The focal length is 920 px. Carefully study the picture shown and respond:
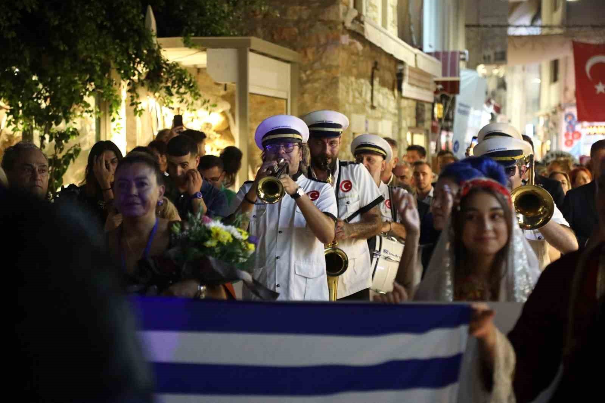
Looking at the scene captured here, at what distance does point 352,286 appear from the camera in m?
5.79

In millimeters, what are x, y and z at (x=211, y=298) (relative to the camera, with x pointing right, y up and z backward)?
(-350, -371, -3520)

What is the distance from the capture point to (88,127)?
10.3 metres

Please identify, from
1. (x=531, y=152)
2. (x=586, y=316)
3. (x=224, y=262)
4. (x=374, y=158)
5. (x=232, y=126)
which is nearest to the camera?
(x=586, y=316)

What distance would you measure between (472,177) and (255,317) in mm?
1050

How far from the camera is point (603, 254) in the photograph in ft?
8.21

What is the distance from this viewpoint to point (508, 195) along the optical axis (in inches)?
136

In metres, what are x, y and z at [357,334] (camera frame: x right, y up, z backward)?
(0.19, -0.45, -3.13)

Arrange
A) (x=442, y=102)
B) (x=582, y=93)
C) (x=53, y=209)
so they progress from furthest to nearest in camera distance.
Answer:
1. (x=442, y=102)
2. (x=582, y=93)
3. (x=53, y=209)

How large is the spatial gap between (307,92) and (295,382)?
31.8ft

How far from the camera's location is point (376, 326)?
3131 millimetres

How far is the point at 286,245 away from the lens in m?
5.12

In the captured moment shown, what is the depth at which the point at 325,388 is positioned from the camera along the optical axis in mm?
3092

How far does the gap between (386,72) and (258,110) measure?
541cm

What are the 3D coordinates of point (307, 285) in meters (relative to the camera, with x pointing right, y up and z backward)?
(0.03, -0.46, -5.08)

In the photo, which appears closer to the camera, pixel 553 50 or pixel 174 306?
pixel 174 306

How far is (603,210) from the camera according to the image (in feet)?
8.88

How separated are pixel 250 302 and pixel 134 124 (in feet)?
26.8

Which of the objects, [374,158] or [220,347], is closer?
[220,347]

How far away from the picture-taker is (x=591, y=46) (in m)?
19.1

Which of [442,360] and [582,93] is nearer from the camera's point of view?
[442,360]

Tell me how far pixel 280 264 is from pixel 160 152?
2650 mm

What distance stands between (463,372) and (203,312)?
901 millimetres
